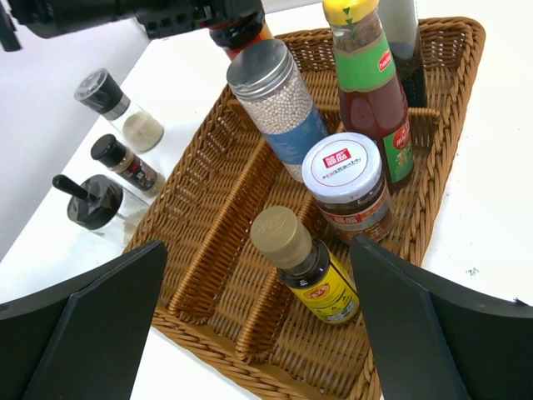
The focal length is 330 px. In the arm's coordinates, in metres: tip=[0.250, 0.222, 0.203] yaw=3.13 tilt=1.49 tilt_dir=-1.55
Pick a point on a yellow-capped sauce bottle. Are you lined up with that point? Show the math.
Yellow-capped sauce bottle: pixel (308, 267)
Going straight down, the gripper lands at: (322, 305)
Offset right in the image: about 0.004 m
Offset up in the image: about 0.012 m
Image right, in the arm's axes = (cos(yaw), sin(yaw)) = (cos(3.13), sin(3.13)) = (-1.000, 0.012)
Image up, in the arm's axes = (-sin(yaw), cos(yaw)) = (-0.012, -1.000)
Move = offset right * image right + offset up * image up = 0.004 * (-1.000, 0.012) + 0.012 * (-0.012, -1.000) = (-0.004, -0.012) m
Target = tip + move = (0.250, 0.222) + (-0.004, -0.012) = (0.246, 0.210) m
Distance to move = sqrt((-0.004)^2 + (-0.012)^2) = 0.013 m
Lined up (within 0.02 m)? 0.013 < 0.02, so yes
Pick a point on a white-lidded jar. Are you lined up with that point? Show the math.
White-lidded jar: pixel (343, 175)
Going straight down, the gripper lands at: (322, 305)
Offset right in the image: about 0.032 m
Offset up in the image: about 0.088 m
Image right, in the arm's axes = (cos(yaw), sin(yaw)) = (cos(3.13), sin(3.13)) = (-1.000, 0.012)
Image up, in the arm's axes = (-sin(yaw), cos(yaw)) = (-0.012, -1.000)
Move = offset right * image right + offset up * image up = 0.032 * (-1.000, 0.012) + 0.088 * (-0.012, -1.000) = (-0.033, -0.088) m
Target = tip + move = (0.250, 0.222) + (-0.033, -0.088) = (0.217, 0.134) m
Distance to move = sqrt((-0.033)^2 + (-0.088)^2) = 0.094 m
Lined up (within 0.02 m)? 0.094 >= 0.02, so no
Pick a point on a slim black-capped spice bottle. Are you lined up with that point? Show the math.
Slim black-capped spice bottle: pixel (108, 150)
Going straight down, the gripper lands at: (322, 305)
Offset right in the image: about -0.253 m
Offset up in the image: about 0.229 m
Image right, in the arm's axes = (cos(yaw), sin(yaw)) = (cos(3.13), sin(3.13)) = (-1.000, 0.012)
Image up, in the arm's axes = (-sin(yaw), cos(yaw)) = (-0.012, -1.000)
Move = offset right * image right + offset up * image up = -0.253 * (-1.000, 0.012) + 0.229 * (-0.012, -1.000) = (0.250, -0.232) m
Target = tip + move = (0.250, 0.222) + (0.250, -0.232) = (0.500, -0.010) m
Distance to move = sqrt(0.250^2 + (-0.232)^2) = 0.341 m
Lined up (within 0.02 m)? 0.341 >= 0.02, so no
